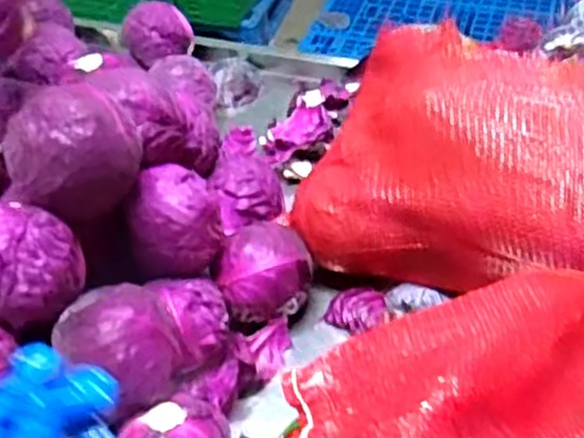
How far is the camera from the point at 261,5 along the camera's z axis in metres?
2.438

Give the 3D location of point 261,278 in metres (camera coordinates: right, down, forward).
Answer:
(-0.030, 0.063, 0.743)

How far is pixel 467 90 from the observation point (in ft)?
2.335

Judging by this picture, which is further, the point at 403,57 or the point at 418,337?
the point at 403,57

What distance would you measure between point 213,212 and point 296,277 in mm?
111

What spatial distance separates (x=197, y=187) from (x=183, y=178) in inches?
0.68

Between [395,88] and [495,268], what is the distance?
217mm

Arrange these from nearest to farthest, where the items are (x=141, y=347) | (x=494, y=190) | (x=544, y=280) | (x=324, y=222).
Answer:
1. (x=544, y=280)
2. (x=141, y=347)
3. (x=494, y=190)
4. (x=324, y=222)

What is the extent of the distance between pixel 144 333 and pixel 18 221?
141 millimetres

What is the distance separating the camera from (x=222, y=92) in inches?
43.56

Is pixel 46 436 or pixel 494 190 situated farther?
pixel 494 190

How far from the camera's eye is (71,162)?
625mm

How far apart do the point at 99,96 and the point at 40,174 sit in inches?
3.65

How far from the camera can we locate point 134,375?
61.8cm

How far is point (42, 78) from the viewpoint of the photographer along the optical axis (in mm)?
1094

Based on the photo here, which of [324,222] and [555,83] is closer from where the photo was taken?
[555,83]

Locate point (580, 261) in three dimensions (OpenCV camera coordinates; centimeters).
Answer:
(27.5, 4.0, 64.5)

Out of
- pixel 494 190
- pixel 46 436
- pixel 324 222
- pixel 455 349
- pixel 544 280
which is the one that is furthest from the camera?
pixel 324 222

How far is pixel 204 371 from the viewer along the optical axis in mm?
761

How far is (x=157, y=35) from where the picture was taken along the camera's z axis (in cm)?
111.1

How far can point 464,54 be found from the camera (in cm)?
76.8

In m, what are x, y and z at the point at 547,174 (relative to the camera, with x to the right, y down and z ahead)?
(0.247, -0.043, 0.665)

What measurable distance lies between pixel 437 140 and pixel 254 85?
1.579 ft
